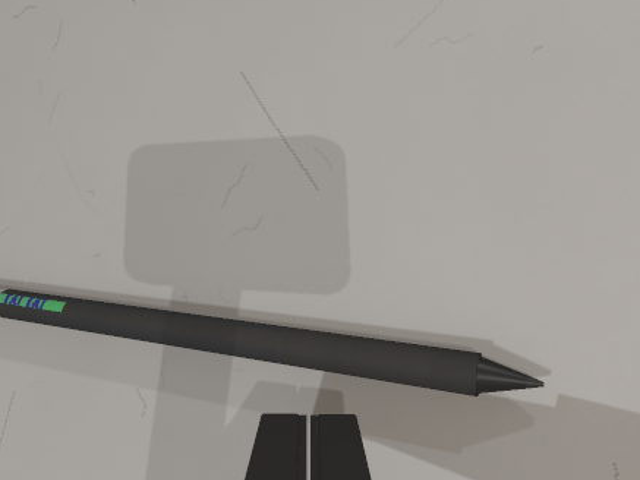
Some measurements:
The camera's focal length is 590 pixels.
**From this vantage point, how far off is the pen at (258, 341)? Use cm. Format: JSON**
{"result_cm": 11.4}

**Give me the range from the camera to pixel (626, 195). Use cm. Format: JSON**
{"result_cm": 10.1}

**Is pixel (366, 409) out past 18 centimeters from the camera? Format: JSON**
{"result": false}

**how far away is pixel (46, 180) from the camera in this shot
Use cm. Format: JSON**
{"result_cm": 15.6}

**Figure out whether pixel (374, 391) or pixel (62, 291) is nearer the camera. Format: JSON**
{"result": "pixel (374, 391)"}

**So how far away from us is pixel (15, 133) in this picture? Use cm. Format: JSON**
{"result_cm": 16.4}

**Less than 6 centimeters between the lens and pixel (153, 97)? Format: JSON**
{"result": false}

